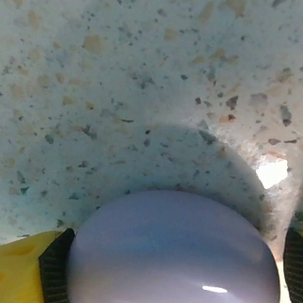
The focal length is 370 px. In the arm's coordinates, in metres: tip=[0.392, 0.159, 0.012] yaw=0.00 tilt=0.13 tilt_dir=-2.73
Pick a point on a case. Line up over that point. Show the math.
Case: pixel (169, 246)
Where the gripper would land: (180, 249)
Gap right in the image ≈ -0.001 m
Gap up in the image ≈ 0.015 m
Image right, in the arm's axes = (cos(yaw), sin(yaw)) = (cos(0.00), sin(0.00)) = (1.000, 0.000)
Image up, in the arm's axes = (-sin(yaw), cos(yaw)) = (0.000, 1.000)
Move = gap right × image right + gap up × image up = -0.001 × (1.000, 0.000) + 0.015 × (0.000, 1.000) = (-0.001, 0.015) m
Goal = tip + move = (0.392, 0.159) + (-0.001, 0.015) = (0.391, 0.174) m
Length of the move = √((-0.001)² + 0.015²) = 0.015 m
Already lined up (within 0.02 m)? 0.015 < 0.02, so yes
